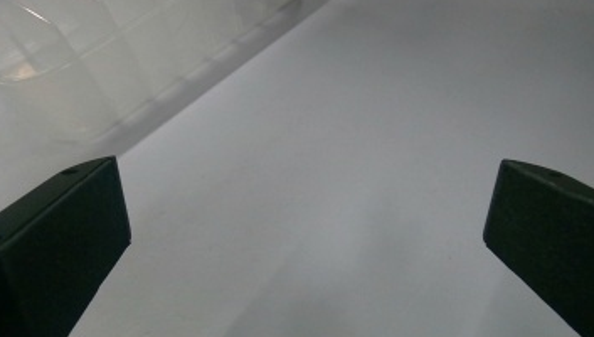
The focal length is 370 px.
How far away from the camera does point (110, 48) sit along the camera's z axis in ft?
0.593

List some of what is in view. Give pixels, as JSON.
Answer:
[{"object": "clear plastic bin", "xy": [66, 53]}]

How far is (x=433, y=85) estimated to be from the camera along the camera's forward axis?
220 millimetres

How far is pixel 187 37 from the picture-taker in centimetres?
22.0

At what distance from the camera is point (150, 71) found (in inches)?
8.31

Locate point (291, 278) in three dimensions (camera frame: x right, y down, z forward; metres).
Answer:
(-0.002, 0.045, 0.149)

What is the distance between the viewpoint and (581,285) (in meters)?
0.068

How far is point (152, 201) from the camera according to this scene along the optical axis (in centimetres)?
17.7

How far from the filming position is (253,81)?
0.757 ft

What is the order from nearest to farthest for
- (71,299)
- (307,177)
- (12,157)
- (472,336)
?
(71,299), (472,336), (307,177), (12,157)

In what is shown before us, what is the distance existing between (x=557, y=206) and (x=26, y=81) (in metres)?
0.202

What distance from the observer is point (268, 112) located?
213mm

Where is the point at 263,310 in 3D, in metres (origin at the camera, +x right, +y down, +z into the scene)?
(-0.013, 0.056, 0.141)

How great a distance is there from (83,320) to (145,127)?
0.110 metres

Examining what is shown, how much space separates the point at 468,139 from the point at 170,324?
0.545ft

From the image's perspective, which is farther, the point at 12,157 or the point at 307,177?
the point at 12,157

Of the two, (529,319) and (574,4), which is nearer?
(529,319)

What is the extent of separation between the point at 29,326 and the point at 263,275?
0.324 feet
